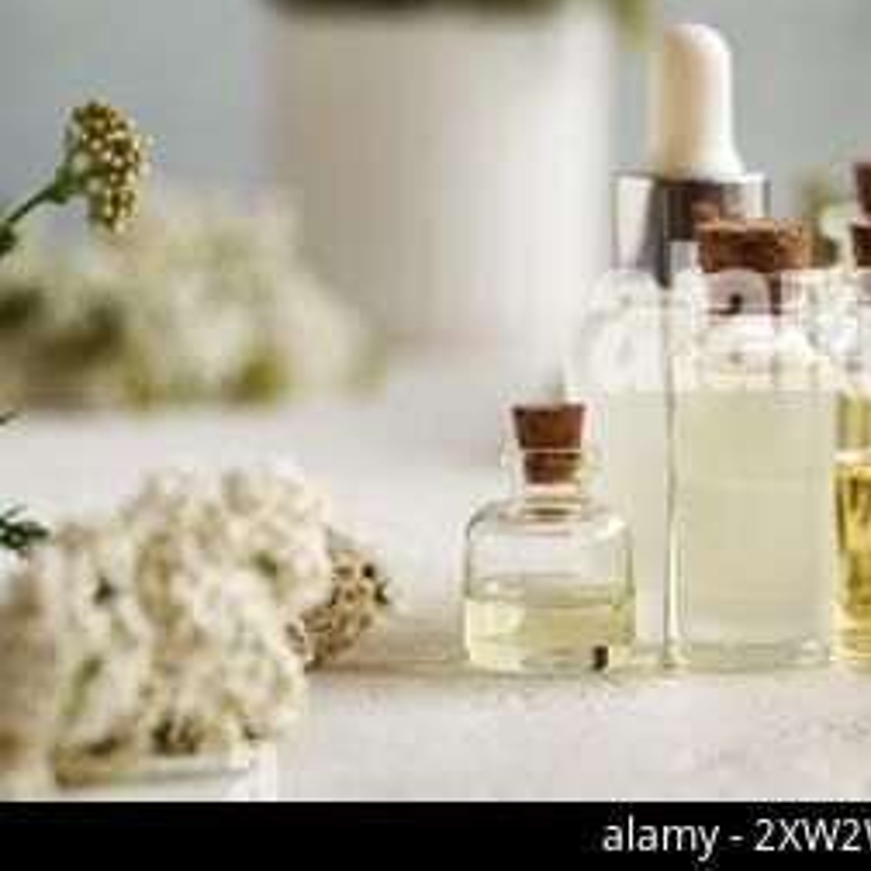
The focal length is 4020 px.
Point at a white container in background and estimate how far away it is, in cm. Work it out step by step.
Pixel: (454, 171)
Opposite edges: (343, 12), (568, 343)
Span in pixels = √((568 - 343)² + (343 - 12)²) = 400 px
Physical span ≈ 13.8 cm
Depth = focal length · physical span / span in pixels = 4020 · 13.8 / 400 = 138.7 cm
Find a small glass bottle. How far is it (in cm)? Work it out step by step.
Pixel: (751, 457)
Opposite edges: (748, 668), (751, 222)
Span in pixels = √((751 - 748)² + (668 - 222)²) = 446 px
Physical span ≈ 7.3 cm
Depth = focal length · physical span / span in pixels = 4020 · 7.3 / 446 = 65.8 cm
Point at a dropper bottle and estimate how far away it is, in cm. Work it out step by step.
Pixel: (644, 288)
Opposite edges: (637, 634), (699, 25)
Span in pixels = √((699 - 637)² + (634 - 25)²) = 612 px
Physical span ≈ 10.3 cm
Depth = focal length · physical span / span in pixels = 4020 · 10.3 / 612 = 67.7 cm
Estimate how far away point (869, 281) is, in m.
0.661
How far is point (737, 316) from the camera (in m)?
0.654
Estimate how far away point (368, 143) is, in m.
1.373
